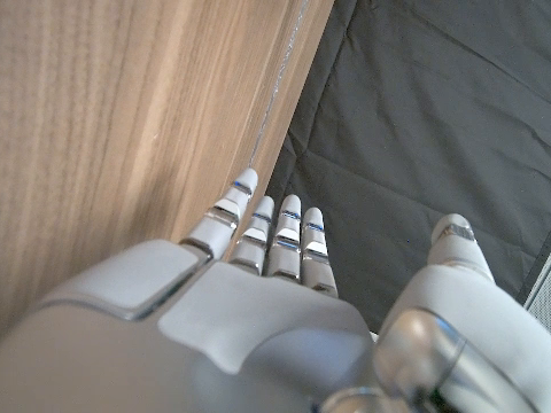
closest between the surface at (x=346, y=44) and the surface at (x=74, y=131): surface at (x=74, y=131)
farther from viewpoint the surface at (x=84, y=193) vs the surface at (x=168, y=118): surface at (x=168, y=118)
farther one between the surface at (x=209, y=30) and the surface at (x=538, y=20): surface at (x=538, y=20)
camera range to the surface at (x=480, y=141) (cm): 60.4
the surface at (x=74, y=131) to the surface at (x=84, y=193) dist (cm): 3.0
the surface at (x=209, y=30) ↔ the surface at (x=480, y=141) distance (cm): 72.2
